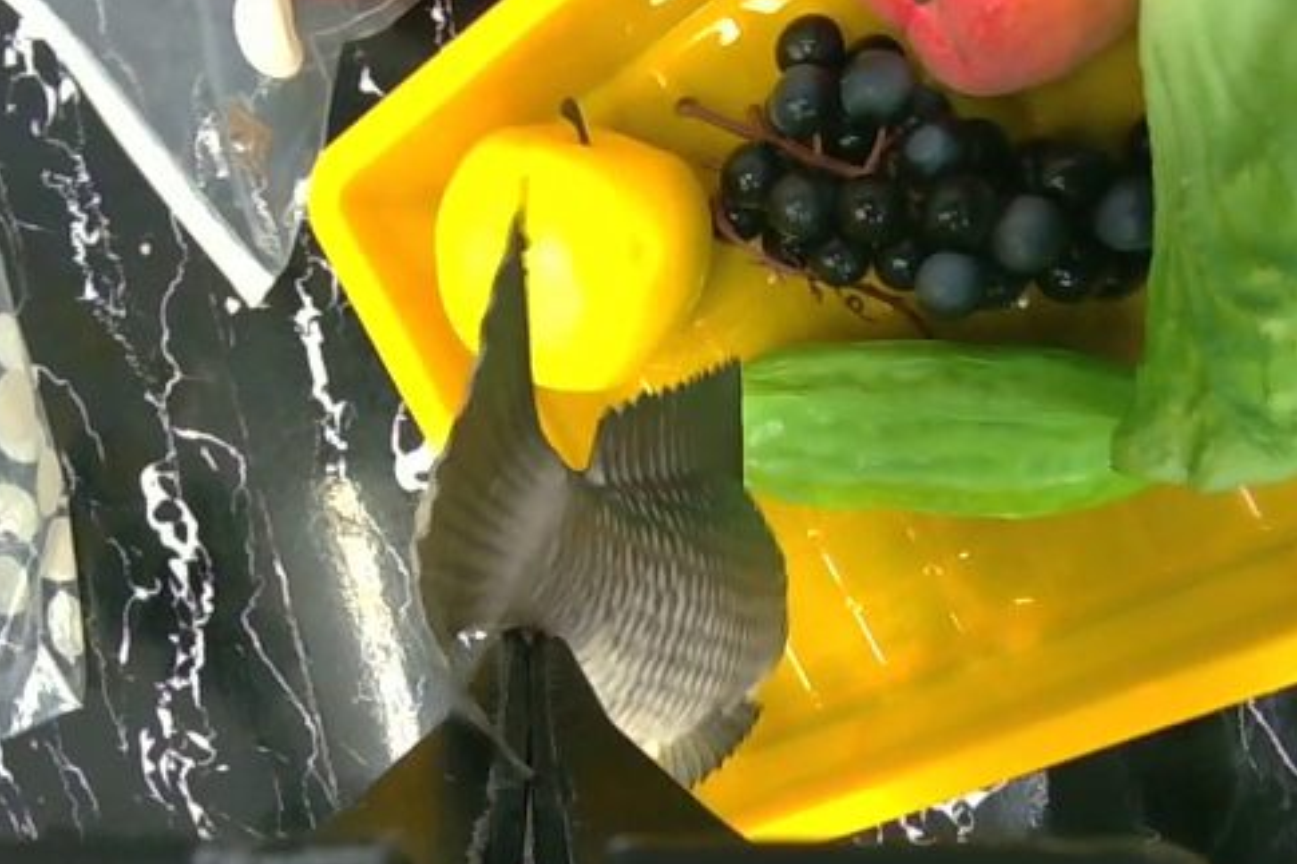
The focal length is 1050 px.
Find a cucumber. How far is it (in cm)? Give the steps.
Pixel: (931, 429)
Edges: (937, 511), (948, 346)
Apparent size = sqrt((948 - 937)^2 + (511 - 346)^2) = 165 px
Real size ≈ 4.4 cm
Distance from the camera = focal length * real size / apparent size = 1050 * 4.4 / 165 = 28.0 cm
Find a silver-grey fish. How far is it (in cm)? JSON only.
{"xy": [611, 552], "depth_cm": 15.0}
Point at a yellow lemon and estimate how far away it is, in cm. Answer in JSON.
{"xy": [584, 244], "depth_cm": 27.4}
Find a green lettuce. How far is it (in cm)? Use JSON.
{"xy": [1266, 167], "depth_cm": 18.5}
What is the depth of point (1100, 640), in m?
0.289
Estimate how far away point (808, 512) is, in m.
0.333
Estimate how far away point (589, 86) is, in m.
0.322
